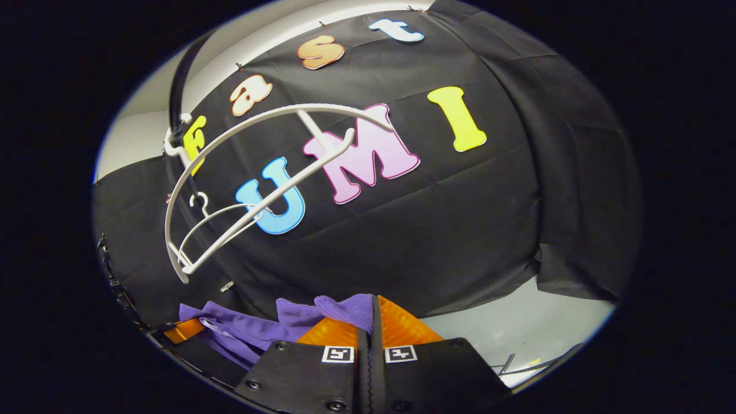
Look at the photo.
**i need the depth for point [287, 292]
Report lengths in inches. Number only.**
31.5

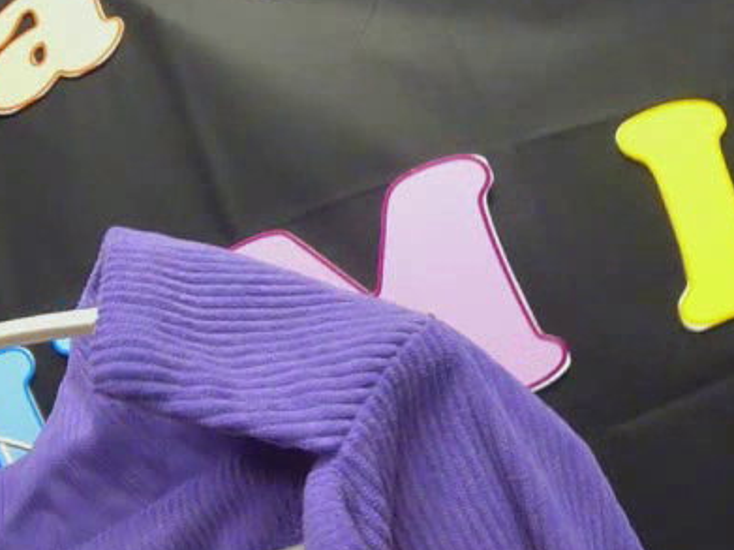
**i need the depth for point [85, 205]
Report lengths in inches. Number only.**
26.0

